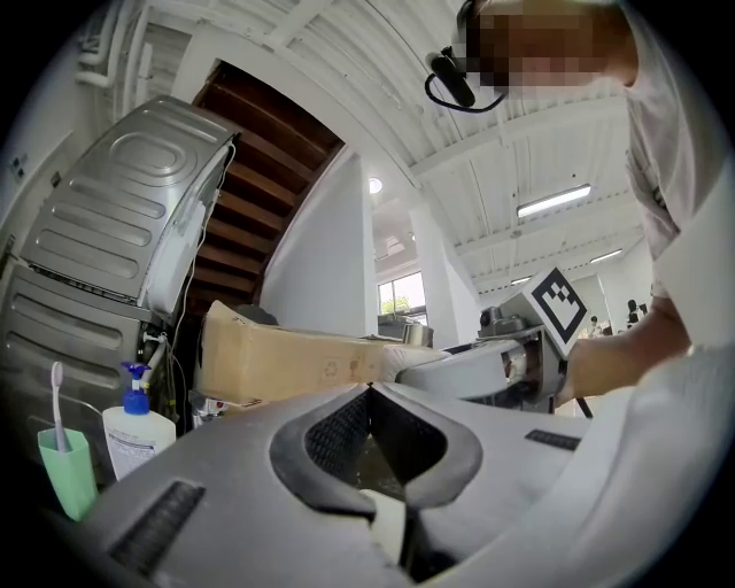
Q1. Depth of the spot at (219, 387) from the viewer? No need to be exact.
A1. 23 centimeters

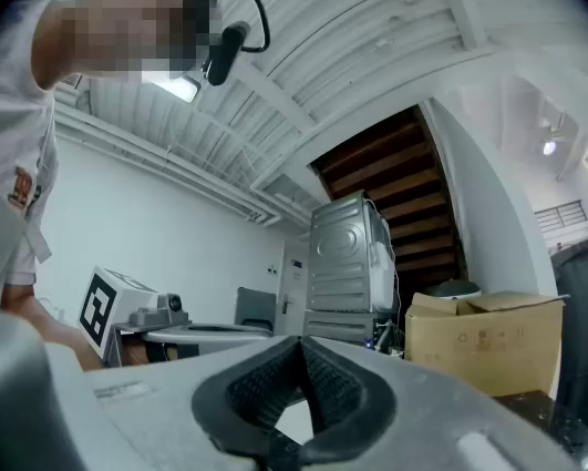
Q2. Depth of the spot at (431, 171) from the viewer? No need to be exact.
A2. 141 centimeters

